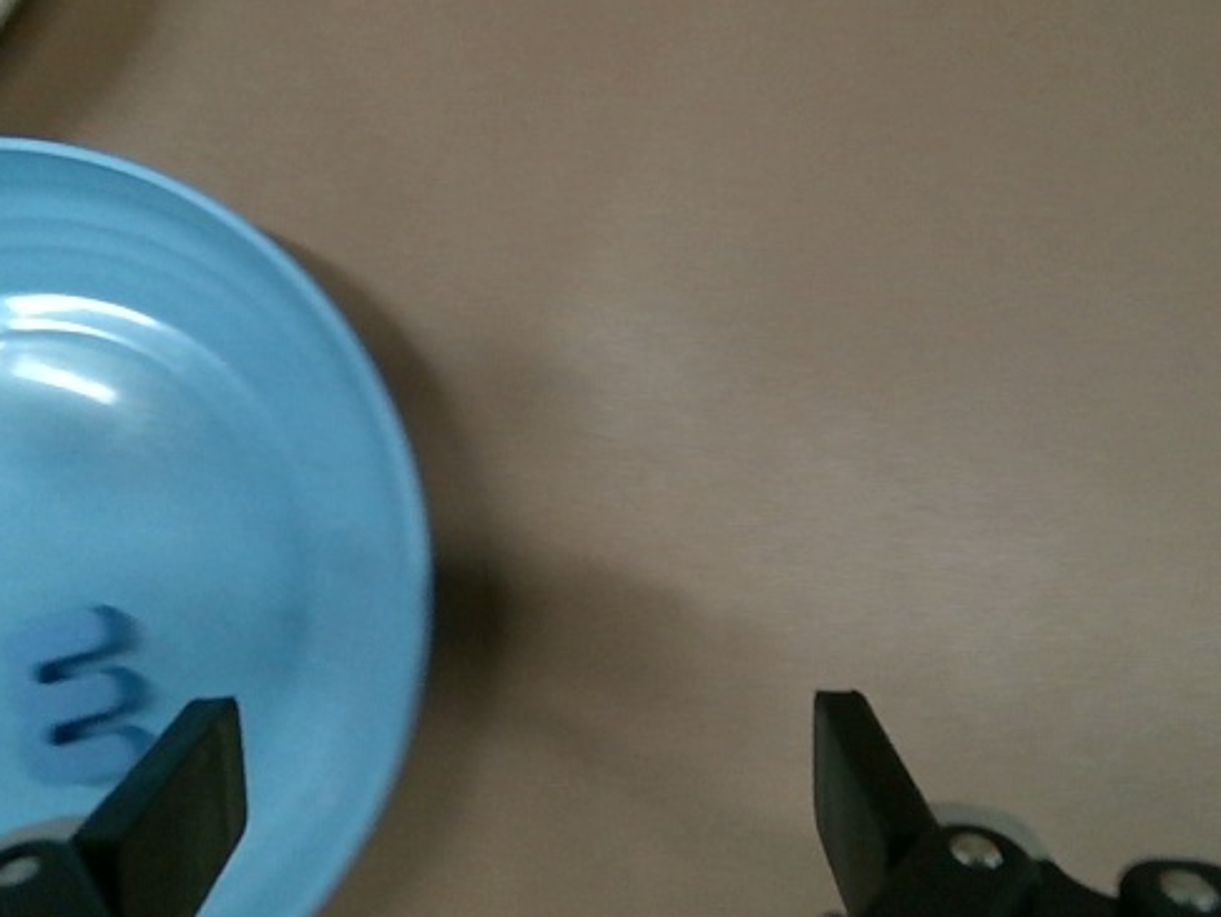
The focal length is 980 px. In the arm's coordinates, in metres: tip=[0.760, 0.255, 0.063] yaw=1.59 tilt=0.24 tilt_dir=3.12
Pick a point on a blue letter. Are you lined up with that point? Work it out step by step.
Blue letter: at (79, 679)
Spot straight below the gripper: (542, 645)
Offset right in the image ~ -0.102 m
Offset up in the image ~ -0.004 m
Image right, in the arm's axes = (cos(yaw), sin(yaw)) = (cos(1.59), sin(1.59)) = (-0.019, 1.000)
Image up, in the arm's axes = (-sin(yaw), cos(yaw)) = (-1.000, -0.019)
Move = offset right * image right + offset up * image up = -0.102 * (-0.019, 1.000) + (-0.004) * (-1.000, -0.019) = (0.006, -0.102) m
Target = tip + move = (0.760, 0.255) + (0.006, -0.102) = (0.766, 0.153) m
Length of the move = sqrt(0.006**2 + (-0.102)**2) = 0.102 m
Lined up (within 0.02 m)? 0.102 >= 0.02, so no
